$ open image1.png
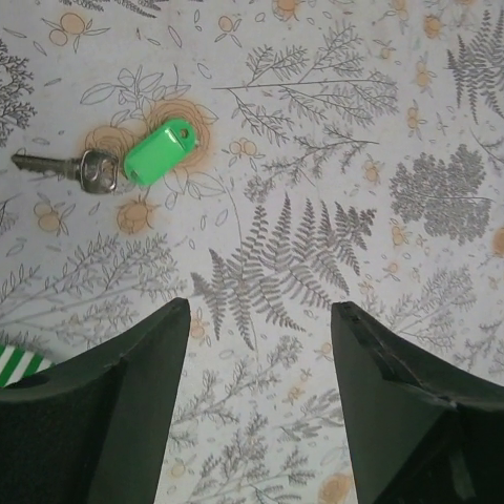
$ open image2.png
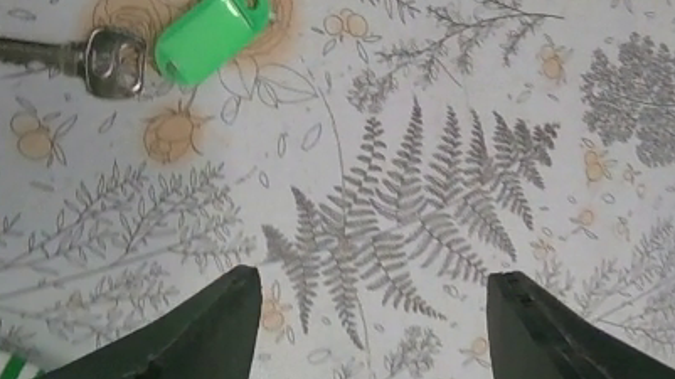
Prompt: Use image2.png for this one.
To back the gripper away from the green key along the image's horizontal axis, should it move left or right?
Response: right

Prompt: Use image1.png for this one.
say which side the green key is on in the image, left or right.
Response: left

